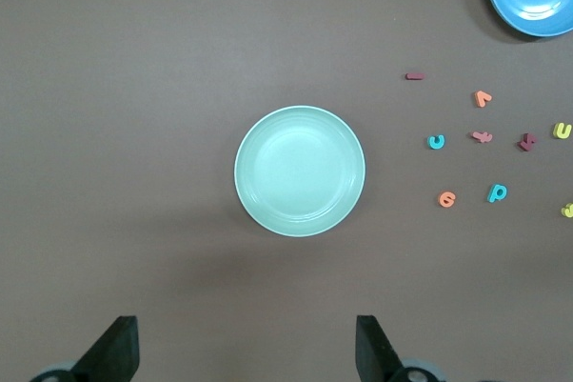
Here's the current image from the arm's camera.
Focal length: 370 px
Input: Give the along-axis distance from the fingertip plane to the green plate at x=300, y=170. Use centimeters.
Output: 41.4 cm
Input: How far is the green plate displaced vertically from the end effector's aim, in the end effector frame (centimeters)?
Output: up 4.7 cm
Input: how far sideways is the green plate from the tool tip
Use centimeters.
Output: right 5.4 cm
